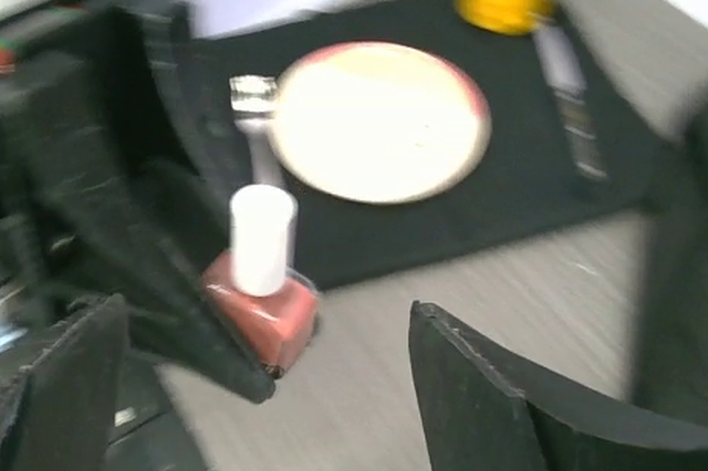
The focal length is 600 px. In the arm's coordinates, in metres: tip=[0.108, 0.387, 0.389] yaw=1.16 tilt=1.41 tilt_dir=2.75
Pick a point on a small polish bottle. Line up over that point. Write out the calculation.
Small polish bottle: pixel (271, 305)
Going straight down, the gripper lands at: (281, 371)
Error right in the picture ≈ -0.002 m
Error up in the picture ≈ 0.015 m
Picture right, in the arm's axes = (cos(yaw), sin(yaw)) = (cos(1.16), sin(1.16)) = (0.399, 0.917)
Picture up, in the arm's axes = (-sin(yaw), cos(yaw)) = (-0.917, 0.399)
Move = error right · picture right + error up · picture up = -0.002 · (0.399, 0.917) + 0.015 · (-0.917, 0.399) = (-0.015, 0.004) m
New position = tip + move = (0.108, 0.387) + (-0.015, 0.004) = (0.093, 0.391) m
Length of the move = √((-0.015)² + 0.004²) = 0.016 m
Lined up already (within 0.02 m)? 0.016 < 0.02, so yes
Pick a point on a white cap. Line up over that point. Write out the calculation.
White cap: pixel (262, 208)
Going straight down, the gripper lands at: (281, 371)
Error right in the picture ≈ -0.001 m
Error up in the picture ≈ 0.028 m
Picture right, in the arm's axes = (cos(yaw), sin(yaw)) = (cos(1.16), sin(1.16)) = (0.399, 0.917)
Picture up, in the arm's axes = (-sin(yaw), cos(yaw)) = (-0.917, 0.399)
Move = error right · picture right + error up · picture up = -0.001 · (0.399, 0.917) + 0.028 · (-0.917, 0.399) = (-0.026, 0.010) m
New position = tip + move = (0.108, 0.387) + (-0.026, 0.010) = (0.082, 0.397) m
Length of the move = √((-0.026)² + 0.010²) = 0.028 m
Lined up already (within 0.02 m)? 0.028 ≥ 0.02, so no
